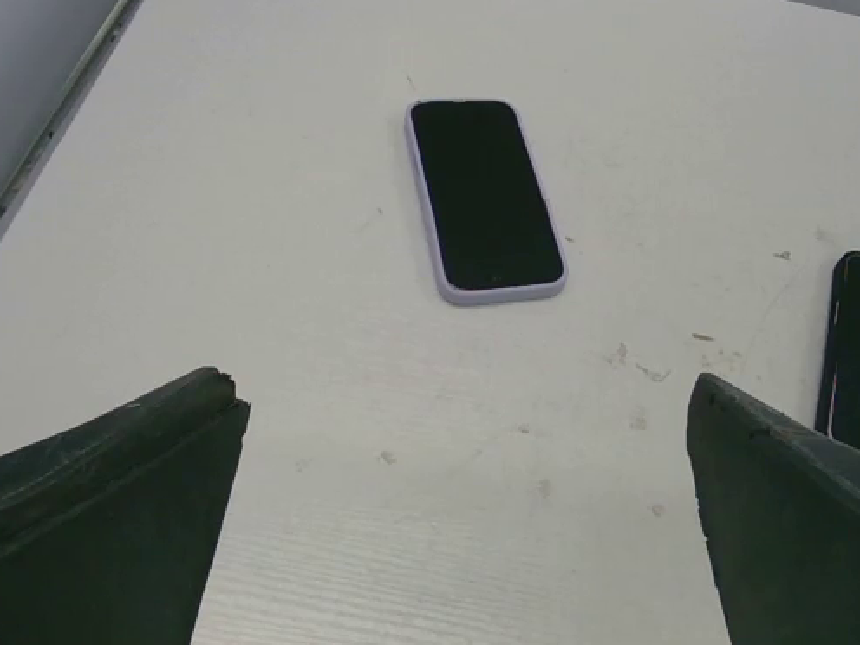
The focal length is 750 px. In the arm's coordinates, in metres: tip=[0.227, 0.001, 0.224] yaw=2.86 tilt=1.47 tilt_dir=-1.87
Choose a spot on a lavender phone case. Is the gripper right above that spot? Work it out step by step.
Lavender phone case: pixel (521, 292)
Spot straight below the gripper: (396, 609)
Gap right in the image ~ 0.057 m
Gap up in the image ~ 0.170 m
Image right, in the arm's axes = (cos(yaw), sin(yaw)) = (cos(2.86), sin(2.86)) = (-0.961, 0.278)
Image up, in the arm's axes = (-sin(yaw), cos(yaw)) = (-0.278, -0.961)
Move = gap right * image right + gap up * image up = 0.057 * (-0.961, 0.278) + 0.170 * (-0.278, -0.961) = (-0.102, -0.148) m
New position = tip + move = (0.227, 0.001) + (-0.102, -0.148) = (0.125, -0.147) m
Length of the move = sqrt((-0.102)**2 + (-0.148)**2) = 0.180 m
Lined up (within 0.02 m)? 0.180 >= 0.02, so no
